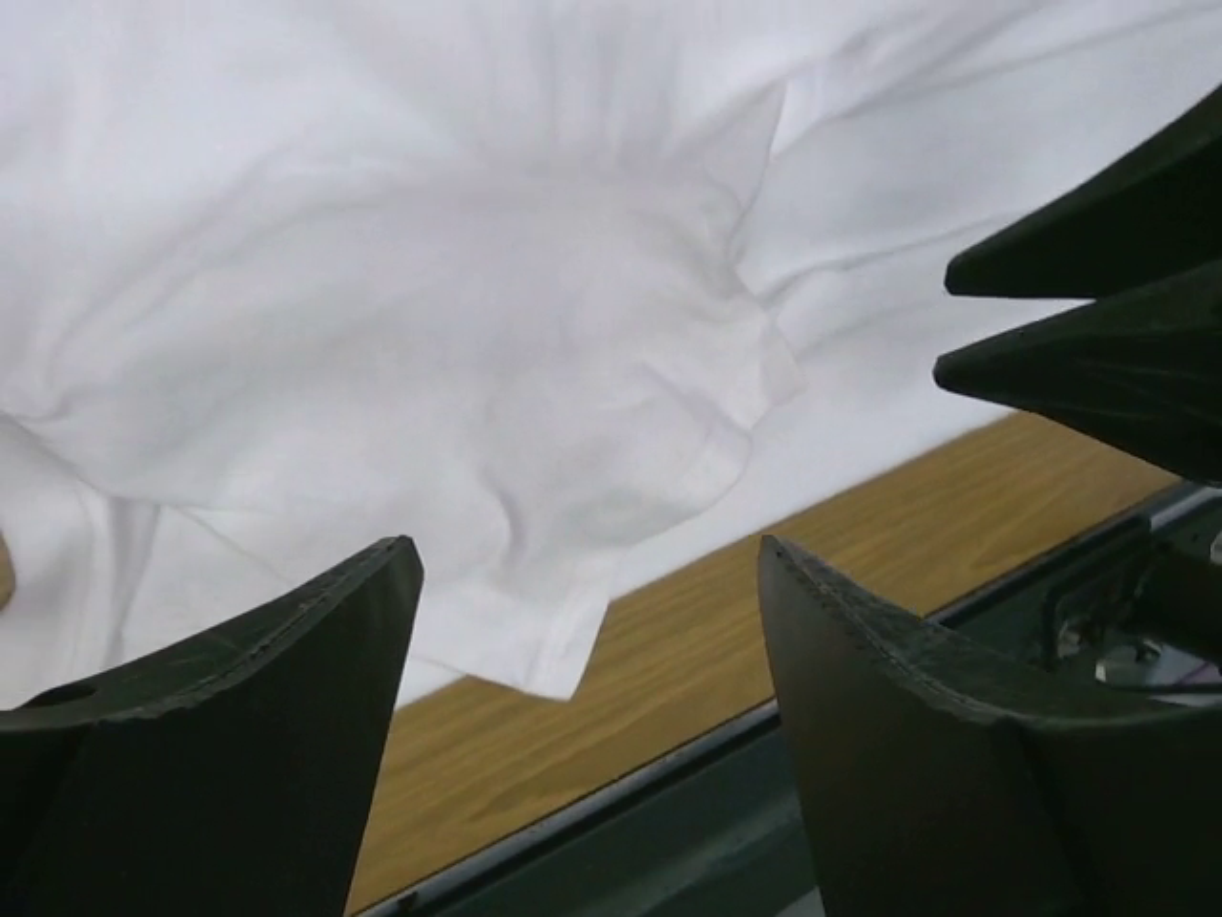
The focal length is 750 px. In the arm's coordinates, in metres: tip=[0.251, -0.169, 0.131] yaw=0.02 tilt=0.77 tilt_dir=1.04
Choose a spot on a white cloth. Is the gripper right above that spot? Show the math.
White cloth: at (358, 272)
Spot straight below the gripper: (443, 439)
Error right in the image ≈ -0.023 m
Error up in the image ≈ 0.054 m
Image right, in the arm's axes = (cos(yaw), sin(yaw)) = (cos(0.02), sin(0.02)) = (1.000, 0.020)
Image up, in the arm's axes = (-sin(yaw), cos(yaw)) = (-0.020, 1.000)
Move = error right * image right + error up * image up = -0.023 * (1.000, 0.020) + 0.054 * (-0.020, 1.000) = (-0.024, 0.054) m
New position = tip + move = (0.251, -0.169) + (-0.024, 0.054) = (0.227, -0.115) m
Distance to move = sqrt((-0.024)^2 + 0.054^2) = 0.059 m
Lined up (within 0.02 m)? 0.059 >= 0.02, so no
